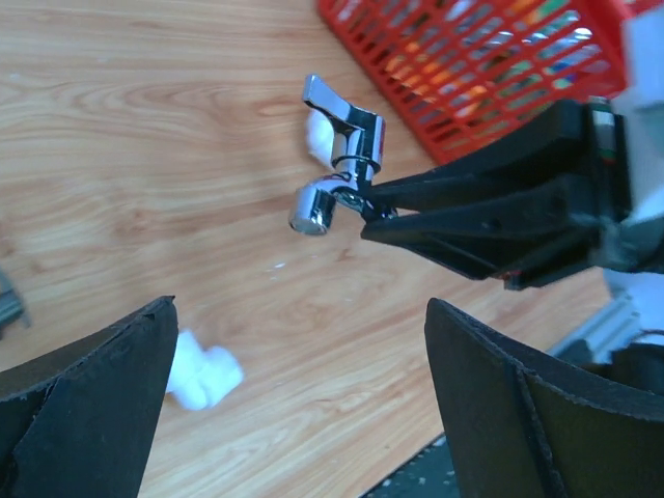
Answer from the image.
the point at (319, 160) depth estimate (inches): 17.3
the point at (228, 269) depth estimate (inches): 14.3
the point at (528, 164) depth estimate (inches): 8.6
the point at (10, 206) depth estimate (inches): 11.0
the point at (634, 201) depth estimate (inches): 7.5
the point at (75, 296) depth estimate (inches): 11.4
